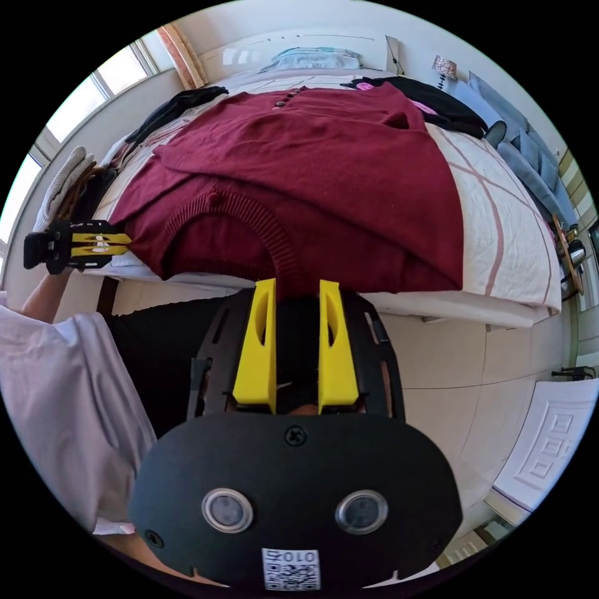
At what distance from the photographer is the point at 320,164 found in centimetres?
12.9

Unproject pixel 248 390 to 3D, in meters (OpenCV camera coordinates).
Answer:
(-0.019, 0.034, 0.061)

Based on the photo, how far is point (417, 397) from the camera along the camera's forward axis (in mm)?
549

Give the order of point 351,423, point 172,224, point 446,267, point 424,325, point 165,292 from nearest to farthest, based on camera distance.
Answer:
point 351,423, point 446,267, point 172,224, point 424,325, point 165,292

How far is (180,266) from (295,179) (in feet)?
0.572

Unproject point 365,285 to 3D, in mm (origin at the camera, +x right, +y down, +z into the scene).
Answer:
(60, -17, 150)

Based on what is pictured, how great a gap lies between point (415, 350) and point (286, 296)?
2.120ft

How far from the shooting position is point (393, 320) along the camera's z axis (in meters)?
0.597

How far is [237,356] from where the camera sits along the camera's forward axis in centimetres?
7.2

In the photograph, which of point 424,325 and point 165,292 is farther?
point 165,292

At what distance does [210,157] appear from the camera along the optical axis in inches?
5.68

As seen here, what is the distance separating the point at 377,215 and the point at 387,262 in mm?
40

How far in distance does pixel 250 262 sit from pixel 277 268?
0.037m

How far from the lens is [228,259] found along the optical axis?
17.6 cm

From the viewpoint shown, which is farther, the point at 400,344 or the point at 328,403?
the point at 400,344

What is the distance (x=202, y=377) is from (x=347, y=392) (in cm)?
6.1

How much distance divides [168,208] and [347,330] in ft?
0.794

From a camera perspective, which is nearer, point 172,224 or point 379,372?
point 379,372

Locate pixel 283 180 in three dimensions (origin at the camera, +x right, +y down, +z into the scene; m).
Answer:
(-0.013, -0.109, 0.132)

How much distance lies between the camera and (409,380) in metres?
0.563

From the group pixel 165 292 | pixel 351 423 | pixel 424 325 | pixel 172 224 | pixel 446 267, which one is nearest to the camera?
pixel 351 423

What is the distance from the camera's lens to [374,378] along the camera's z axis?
0.065 metres

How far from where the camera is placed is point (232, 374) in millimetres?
66
